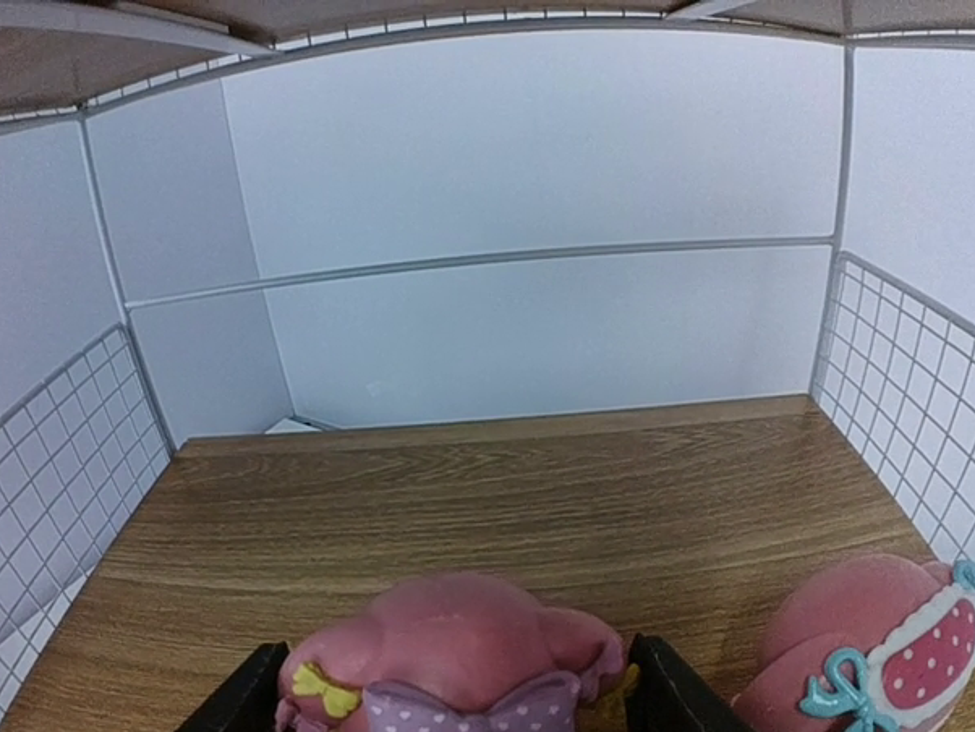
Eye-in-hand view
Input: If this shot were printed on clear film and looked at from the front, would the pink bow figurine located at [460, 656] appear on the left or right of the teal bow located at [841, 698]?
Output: left
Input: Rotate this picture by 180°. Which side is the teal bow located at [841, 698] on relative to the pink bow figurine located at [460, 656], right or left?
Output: left
